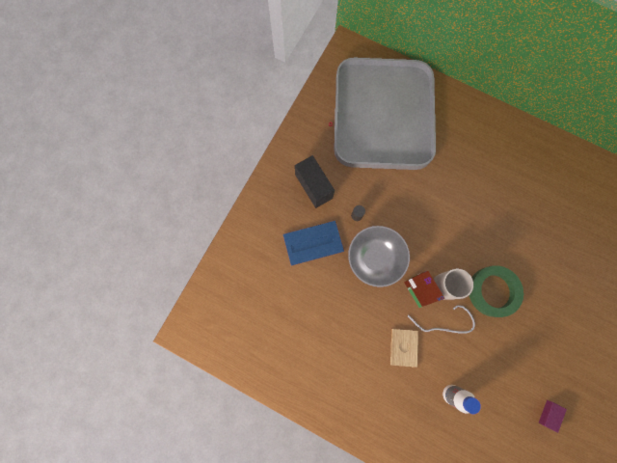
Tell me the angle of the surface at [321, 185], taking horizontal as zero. 0°
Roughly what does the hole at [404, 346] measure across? 2.3 centimetres
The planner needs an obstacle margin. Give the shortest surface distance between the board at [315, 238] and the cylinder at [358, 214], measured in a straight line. 4.1 centimetres
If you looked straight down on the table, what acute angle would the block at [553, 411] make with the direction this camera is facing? 25°
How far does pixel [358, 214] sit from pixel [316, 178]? 12.5 centimetres
